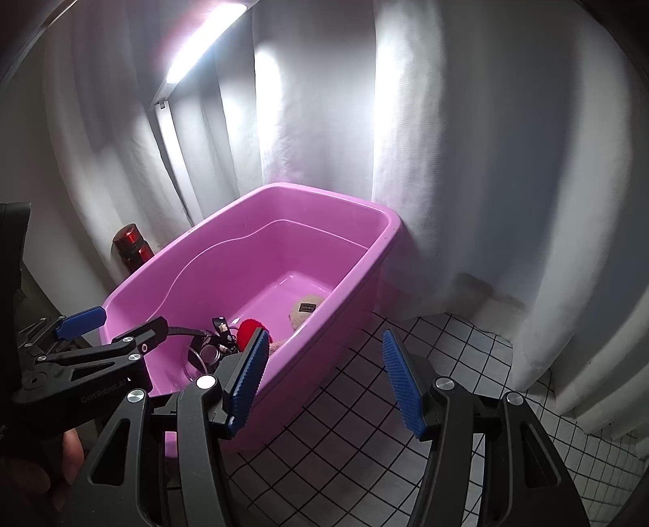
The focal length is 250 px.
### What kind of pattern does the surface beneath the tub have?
The surface is covered in white tiles or squares separated by dark grid lines.

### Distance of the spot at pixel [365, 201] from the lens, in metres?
Approx. 0.315 meters.

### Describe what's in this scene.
A pink plastic tub with a few small items inside stands in front of pale curtains, with a dark and red cylindrical object beside it. A bright light bar shines from above, and black gripper arms with blue pads reach in from the bottom of the view. Part of a person's hand shows at the lower left.

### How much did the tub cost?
The photo can't tell me that.

